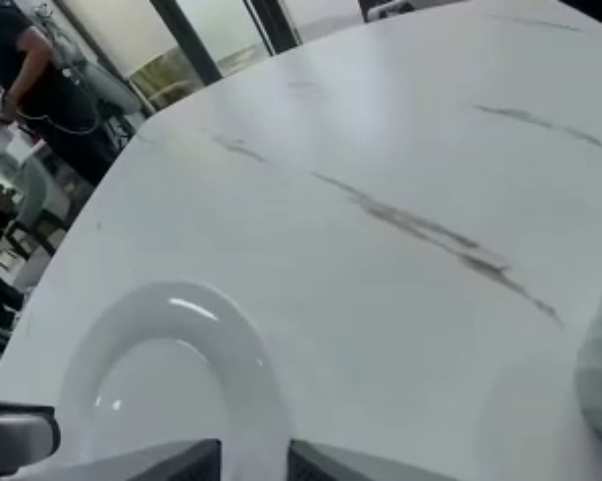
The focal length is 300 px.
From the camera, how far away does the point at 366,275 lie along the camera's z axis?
152mm

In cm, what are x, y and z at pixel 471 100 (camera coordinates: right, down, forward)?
(13.0, -10.9, 21.7)

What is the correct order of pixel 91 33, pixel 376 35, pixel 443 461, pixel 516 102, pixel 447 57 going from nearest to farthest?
1. pixel 443 461
2. pixel 516 102
3. pixel 447 57
4. pixel 376 35
5. pixel 91 33

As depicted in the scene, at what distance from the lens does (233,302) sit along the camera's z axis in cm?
17.0

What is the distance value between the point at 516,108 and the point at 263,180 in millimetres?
194

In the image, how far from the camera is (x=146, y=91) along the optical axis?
3046 mm

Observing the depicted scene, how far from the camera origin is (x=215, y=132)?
0.349 meters

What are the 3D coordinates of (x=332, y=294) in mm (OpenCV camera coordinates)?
(16, 26, 151)

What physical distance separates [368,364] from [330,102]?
24.8 cm

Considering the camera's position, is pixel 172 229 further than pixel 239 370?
Yes

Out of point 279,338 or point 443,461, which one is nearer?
point 443,461

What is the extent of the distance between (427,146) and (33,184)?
1.635m

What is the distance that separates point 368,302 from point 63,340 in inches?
10.24

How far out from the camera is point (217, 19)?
2399 millimetres

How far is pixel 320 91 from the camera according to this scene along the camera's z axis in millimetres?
311

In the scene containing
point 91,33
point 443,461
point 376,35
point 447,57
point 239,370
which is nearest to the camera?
point 443,461

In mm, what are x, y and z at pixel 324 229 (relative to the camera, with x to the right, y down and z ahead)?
(14, -7, 182)

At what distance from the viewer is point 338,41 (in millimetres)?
407

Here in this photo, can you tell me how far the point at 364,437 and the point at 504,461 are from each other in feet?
0.171

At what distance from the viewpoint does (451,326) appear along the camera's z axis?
120 millimetres

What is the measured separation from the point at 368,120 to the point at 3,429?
30.5 cm

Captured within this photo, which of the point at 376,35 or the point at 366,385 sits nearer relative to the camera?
the point at 366,385

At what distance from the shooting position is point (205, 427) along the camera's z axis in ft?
0.425
